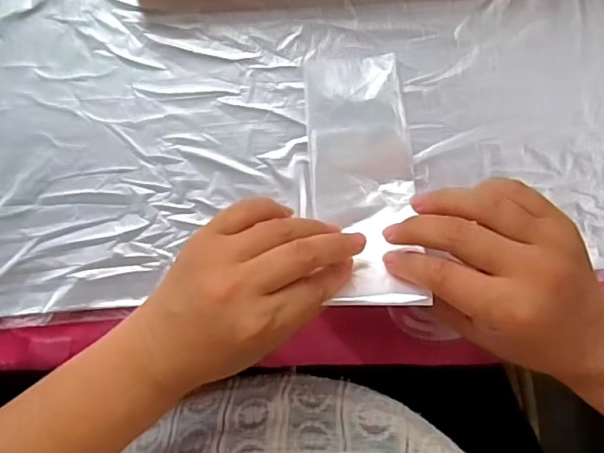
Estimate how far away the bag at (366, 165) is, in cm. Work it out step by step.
Endpoints: (342, 56), (374, 305)
Real size ≈ 14.6 cm
Size in pixels = sqrt((374 - 342)^2 + (305 - 56)^2) = 251 px
Focal length ≈ 520 px
Distance = focal length * real size / size in pixels = 520 * 14.6 / 251 = 30.2 cm
